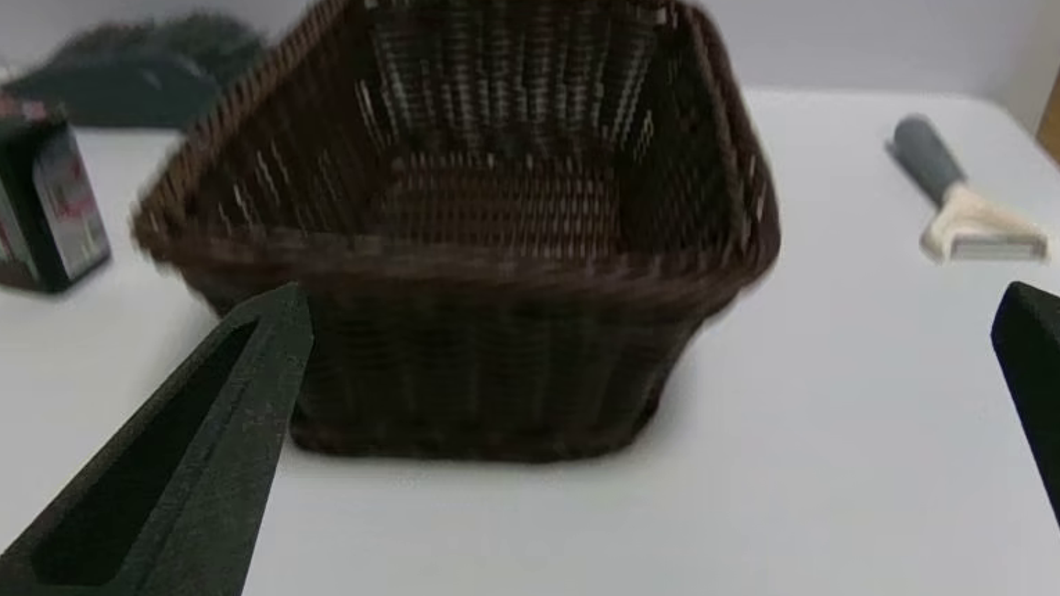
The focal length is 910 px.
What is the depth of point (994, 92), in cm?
67.2
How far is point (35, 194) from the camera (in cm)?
40.1
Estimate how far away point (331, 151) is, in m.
0.434
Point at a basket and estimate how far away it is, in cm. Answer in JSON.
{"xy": [474, 160], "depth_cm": 53.3}
